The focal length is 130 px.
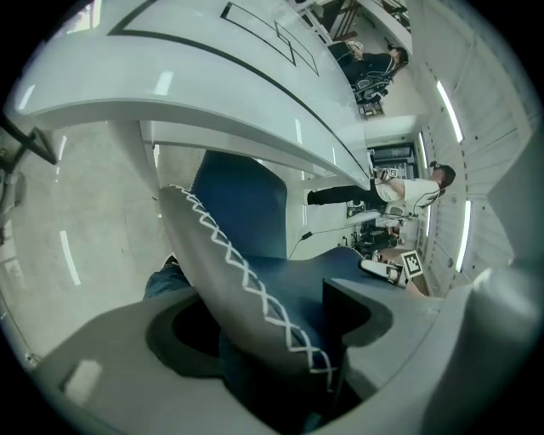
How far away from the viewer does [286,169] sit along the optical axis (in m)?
1.253

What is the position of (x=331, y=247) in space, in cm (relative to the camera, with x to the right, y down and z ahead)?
(110.8, 52.7, 229.6)

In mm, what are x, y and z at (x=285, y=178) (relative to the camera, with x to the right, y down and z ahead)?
(124, -415, 1251)

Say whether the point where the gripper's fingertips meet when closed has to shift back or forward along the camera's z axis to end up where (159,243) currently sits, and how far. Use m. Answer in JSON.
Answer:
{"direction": "forward", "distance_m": 0.467}

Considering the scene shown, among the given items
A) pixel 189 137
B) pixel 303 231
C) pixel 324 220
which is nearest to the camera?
pixel 189 137

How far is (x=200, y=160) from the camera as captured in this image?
70.1 centimetres

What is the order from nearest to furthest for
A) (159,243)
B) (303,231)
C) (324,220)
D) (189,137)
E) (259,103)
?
(259,103) < (189,137) < (159,243) < (303,231) < (324,220)

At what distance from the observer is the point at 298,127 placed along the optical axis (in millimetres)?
97

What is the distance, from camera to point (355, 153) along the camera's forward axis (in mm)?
281

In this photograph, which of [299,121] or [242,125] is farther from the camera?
[299,121]

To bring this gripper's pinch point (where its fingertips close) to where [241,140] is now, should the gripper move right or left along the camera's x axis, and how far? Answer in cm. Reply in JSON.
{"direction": "left", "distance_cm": 8.3}

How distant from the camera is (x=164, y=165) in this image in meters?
0.563

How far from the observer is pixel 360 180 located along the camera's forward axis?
33.4cm

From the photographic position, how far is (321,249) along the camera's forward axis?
1.988 meters

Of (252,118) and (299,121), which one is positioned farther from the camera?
(299,121)

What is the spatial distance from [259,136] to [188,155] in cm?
82.1

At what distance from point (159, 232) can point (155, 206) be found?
14.7 cm

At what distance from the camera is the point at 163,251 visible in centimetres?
59.4

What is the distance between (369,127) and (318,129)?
539.5cm

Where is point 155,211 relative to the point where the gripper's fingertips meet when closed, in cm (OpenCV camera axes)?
(-65.0, -9.8, 44.7)

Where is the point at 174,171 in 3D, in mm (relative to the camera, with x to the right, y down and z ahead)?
(-564, -282, 608)

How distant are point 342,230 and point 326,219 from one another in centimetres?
102.9

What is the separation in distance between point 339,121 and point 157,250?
3.053 feet

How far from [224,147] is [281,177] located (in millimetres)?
1011

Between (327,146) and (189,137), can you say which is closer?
(327,146)

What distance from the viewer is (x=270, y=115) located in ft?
0.242

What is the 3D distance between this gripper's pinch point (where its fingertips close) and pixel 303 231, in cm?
148.0
